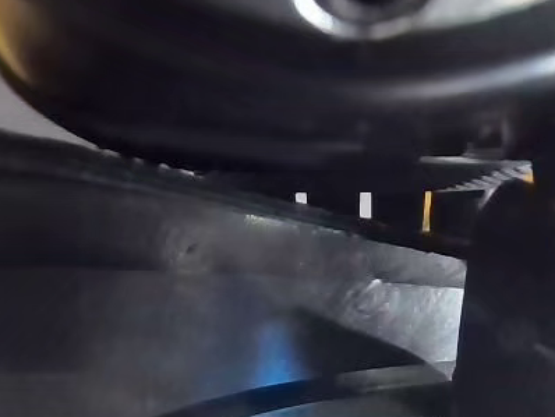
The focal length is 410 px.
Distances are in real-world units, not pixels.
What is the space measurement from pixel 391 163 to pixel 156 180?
1.42 inches

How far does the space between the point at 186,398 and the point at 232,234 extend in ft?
0.103

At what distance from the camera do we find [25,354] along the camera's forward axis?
7.0 centimetres

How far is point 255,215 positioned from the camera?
0.070m

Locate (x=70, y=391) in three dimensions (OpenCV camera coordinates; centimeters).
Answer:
(-3.3, 3.0, 7.2)

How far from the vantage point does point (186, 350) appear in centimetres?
7.4

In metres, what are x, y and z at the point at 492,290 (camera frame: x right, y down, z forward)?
(0.033, 0.012, 0.058)

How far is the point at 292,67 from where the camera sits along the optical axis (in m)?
0.054

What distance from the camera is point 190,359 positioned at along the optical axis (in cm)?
7.5

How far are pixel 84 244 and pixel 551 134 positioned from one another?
6.9 centimetres

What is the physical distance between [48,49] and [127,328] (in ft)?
0.133

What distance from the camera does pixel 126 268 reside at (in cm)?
7.1

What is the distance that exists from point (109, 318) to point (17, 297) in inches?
0.48

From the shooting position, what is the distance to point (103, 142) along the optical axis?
0.238 ft

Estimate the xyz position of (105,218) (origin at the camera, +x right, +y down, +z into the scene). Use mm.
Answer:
(-25, 2, 68)

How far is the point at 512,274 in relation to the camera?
5.4 centimetres

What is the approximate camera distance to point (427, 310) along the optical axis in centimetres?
7.8

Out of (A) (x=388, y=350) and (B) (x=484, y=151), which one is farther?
(A) (x=388, y=350)

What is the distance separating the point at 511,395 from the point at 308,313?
0.037m
